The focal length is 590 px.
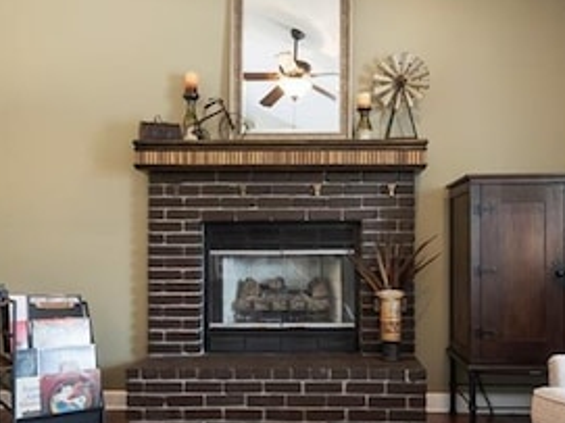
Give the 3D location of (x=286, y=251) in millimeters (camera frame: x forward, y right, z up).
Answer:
(3678, 29, -253)

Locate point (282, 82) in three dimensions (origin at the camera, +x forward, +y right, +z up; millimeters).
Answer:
(3626, 4, 769)

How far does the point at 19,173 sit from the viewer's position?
3699 millimetres

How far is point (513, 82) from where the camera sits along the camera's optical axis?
3.61 metres

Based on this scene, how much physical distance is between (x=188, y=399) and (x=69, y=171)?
5.16 feet

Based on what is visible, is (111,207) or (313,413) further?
(111,207)

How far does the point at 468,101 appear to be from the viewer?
362cm

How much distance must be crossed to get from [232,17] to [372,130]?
1.08 m

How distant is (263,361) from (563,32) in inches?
104

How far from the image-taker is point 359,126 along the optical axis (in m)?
3.52

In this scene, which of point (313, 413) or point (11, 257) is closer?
point (313, 413)

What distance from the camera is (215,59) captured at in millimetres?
3689

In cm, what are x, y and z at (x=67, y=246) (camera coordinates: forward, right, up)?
(367, -131, -23)

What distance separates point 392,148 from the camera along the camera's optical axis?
3414mm

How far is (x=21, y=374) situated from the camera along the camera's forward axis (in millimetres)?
3032

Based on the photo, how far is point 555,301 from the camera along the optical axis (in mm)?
2992

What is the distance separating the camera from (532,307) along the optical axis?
3.00 meters

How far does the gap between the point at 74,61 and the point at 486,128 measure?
255 cm

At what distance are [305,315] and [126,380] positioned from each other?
3.69 ft

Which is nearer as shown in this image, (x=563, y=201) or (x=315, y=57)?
(x=563, y=201)

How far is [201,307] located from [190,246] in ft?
1.21
